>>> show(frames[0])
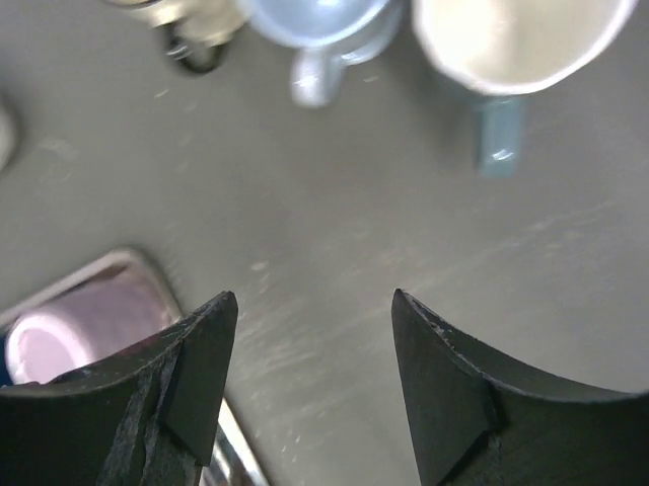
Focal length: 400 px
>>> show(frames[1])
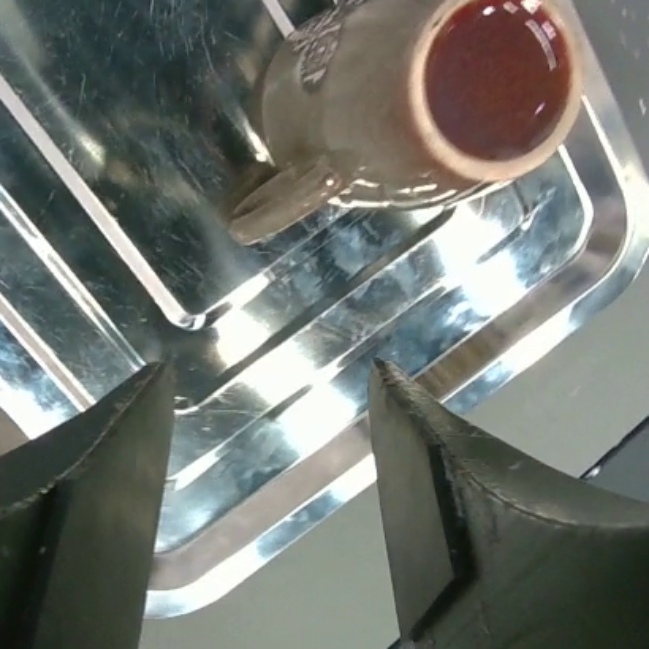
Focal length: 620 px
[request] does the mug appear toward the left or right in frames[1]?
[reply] right
